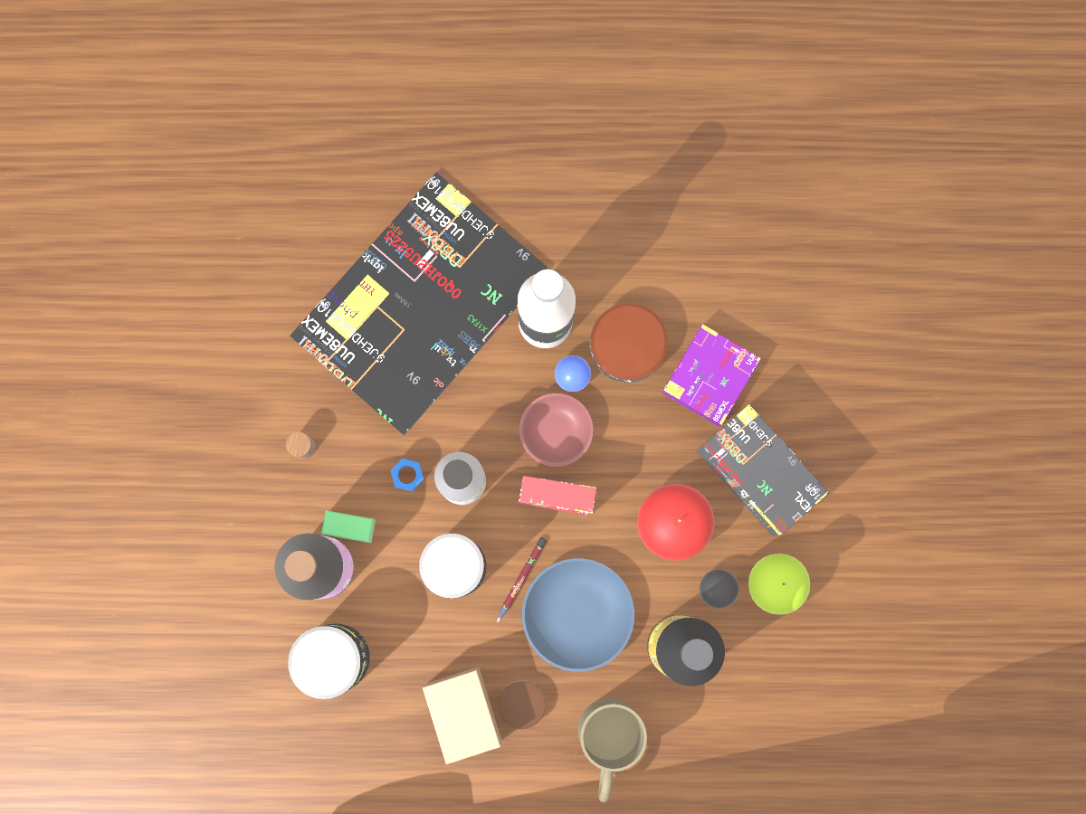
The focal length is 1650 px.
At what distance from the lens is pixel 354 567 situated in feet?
5.902

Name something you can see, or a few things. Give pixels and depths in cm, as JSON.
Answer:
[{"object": "can", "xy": [452, 565], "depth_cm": 168.2}]

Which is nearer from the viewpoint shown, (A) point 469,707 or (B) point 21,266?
(A) point 469,707

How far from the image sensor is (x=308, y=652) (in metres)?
1.683

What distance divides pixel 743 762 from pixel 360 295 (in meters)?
0.661

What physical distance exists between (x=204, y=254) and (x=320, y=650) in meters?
0.472

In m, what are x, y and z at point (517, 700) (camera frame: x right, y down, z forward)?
(-0.028, 0.315, 1.768)

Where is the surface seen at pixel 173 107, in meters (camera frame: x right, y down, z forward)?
(-0.416, -0.338, 1.855)

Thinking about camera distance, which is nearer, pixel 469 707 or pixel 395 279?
pixel 469 707

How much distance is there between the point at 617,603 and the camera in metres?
1.790

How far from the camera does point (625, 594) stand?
1779 millimetres

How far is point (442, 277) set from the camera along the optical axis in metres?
1.827

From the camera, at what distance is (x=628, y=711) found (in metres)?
1.784

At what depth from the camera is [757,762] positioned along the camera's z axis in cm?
178.4

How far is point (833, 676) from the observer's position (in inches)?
70.64

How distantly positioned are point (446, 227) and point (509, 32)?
0.238 metres

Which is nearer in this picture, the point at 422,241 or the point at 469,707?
the point at 469,707

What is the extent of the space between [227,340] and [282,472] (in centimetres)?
16.0
